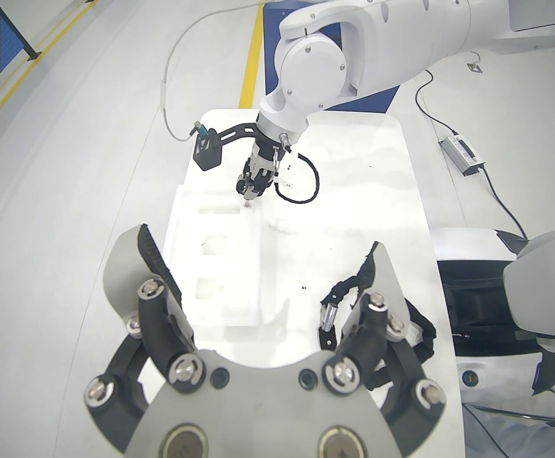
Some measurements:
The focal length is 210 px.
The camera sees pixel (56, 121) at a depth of 155.3 cm.
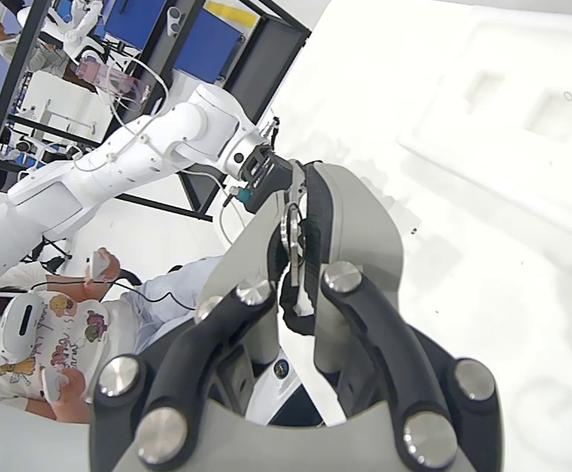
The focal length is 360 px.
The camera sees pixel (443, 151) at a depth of 41.1 cm.
